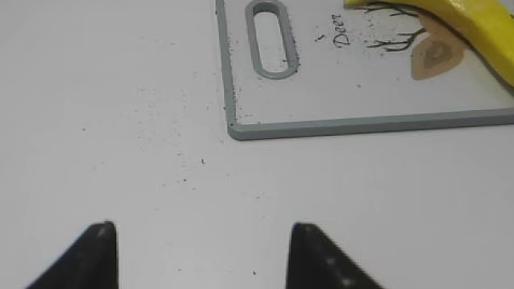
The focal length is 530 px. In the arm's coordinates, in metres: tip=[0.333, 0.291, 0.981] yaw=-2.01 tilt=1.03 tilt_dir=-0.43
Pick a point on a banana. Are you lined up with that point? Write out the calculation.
Banana: pixel (475, 14)
Going straight down, the gripper lands: below the image
Gap right in the image ≈ 0.231 m
Gap up in the image ≈ 0.305 m
Image right, in the arm's axes = (cos(yaw), sin(yaw)) = (cos(-2.01), sin(-2.01)) = (-0.425, -0.905)
Image up, in the arm's axes = (-sin(yaw), cos(yaw)) = (0.905, -0.425)
Move = gap right * image right + gap up * image up = 0.231 * (-0.425, -0.905) + 0.305 * (0.905, -0.425) = (0.178, -0.339) m
Goal = tip + move = (0.333, 0.291) + (0.178, -0.339) = (0.511, -0.048) m
Distance to move = sqrt(0.178^2 + (-0.339)^2) = 0.383 m
Lined up (within 0.02 m)? 0.383 >= 0.02, so no
